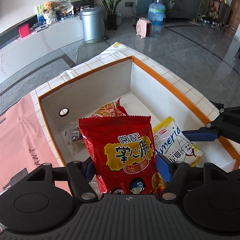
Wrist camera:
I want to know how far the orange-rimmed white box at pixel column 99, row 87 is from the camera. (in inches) 11.6 inches
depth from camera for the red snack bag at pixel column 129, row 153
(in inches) 4.9 inches
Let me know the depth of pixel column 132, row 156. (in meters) 0.125 meters
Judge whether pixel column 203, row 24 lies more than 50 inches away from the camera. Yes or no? yes
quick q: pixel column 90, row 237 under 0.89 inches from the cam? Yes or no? no
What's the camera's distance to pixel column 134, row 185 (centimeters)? 11.8 centimeters
